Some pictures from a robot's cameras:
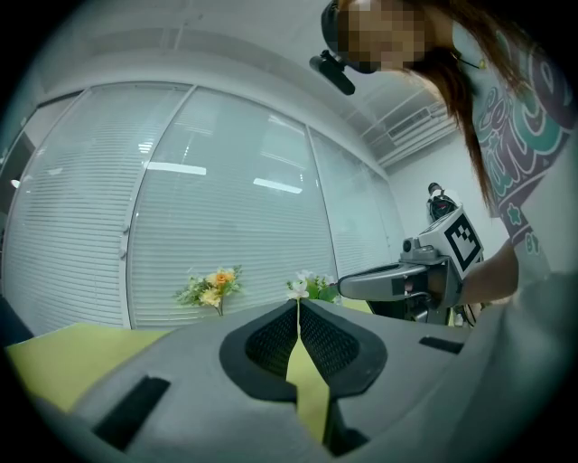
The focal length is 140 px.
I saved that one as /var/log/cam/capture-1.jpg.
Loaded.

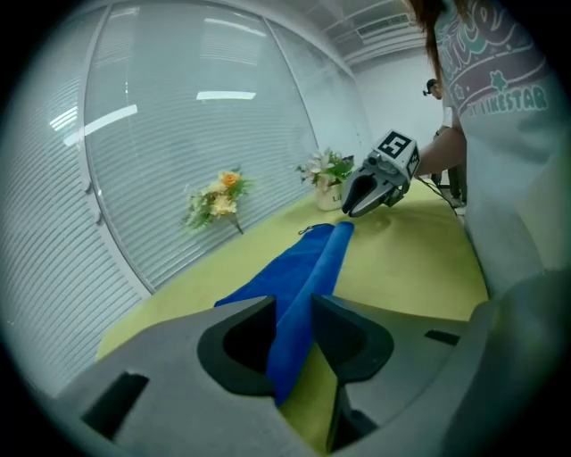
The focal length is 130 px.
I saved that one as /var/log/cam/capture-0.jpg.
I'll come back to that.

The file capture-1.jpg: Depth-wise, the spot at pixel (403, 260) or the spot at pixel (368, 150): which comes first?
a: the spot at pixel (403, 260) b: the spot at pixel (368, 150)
a: the spot at pixel (403, 260)
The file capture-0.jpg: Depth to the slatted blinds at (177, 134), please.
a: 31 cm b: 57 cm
a: 31 cm
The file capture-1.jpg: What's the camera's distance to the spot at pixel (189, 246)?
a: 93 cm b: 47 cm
b: 47 cm
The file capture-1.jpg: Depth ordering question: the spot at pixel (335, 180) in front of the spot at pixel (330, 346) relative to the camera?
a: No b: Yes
a: No
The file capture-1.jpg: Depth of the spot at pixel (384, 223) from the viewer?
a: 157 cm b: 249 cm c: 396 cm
a: 157 cm
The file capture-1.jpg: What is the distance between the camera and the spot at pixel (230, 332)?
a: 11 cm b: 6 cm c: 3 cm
b: 6 cm
